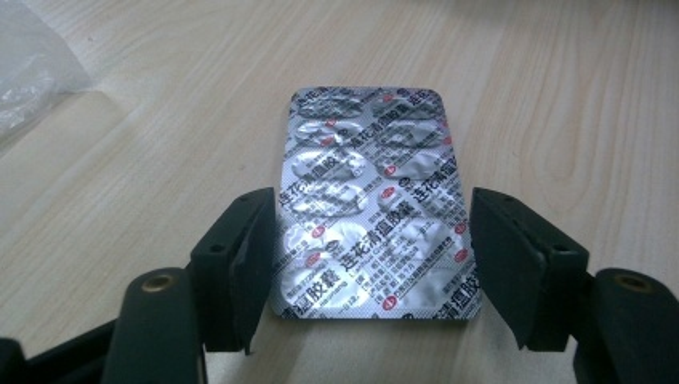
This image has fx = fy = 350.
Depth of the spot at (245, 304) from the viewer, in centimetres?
Somewhere near 7.0 cm.
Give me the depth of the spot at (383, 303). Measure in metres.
Looks like 0.082 m.
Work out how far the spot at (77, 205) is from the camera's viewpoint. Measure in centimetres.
About 11.6 cm from the camera.
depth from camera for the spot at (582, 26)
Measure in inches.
Looks like 6.6 in.
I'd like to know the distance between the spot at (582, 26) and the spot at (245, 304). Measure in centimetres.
I get 19.9 cm.
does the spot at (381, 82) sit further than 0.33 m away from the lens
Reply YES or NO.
NO
